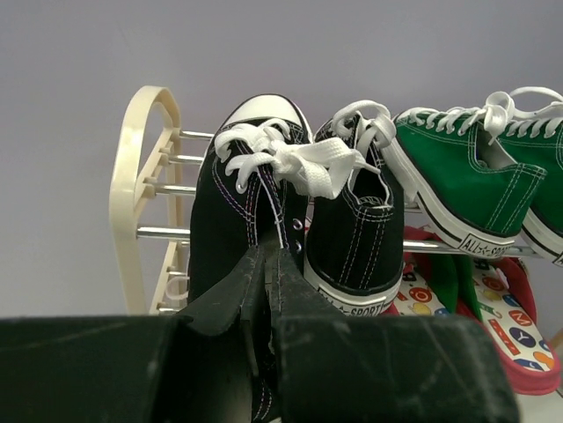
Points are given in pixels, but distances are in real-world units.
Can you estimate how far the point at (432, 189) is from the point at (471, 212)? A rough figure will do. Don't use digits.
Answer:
forty-four millimetres
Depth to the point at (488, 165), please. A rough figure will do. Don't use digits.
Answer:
three hundred two millimetres
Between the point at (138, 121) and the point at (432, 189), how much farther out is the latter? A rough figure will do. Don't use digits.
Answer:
fifty millimetres
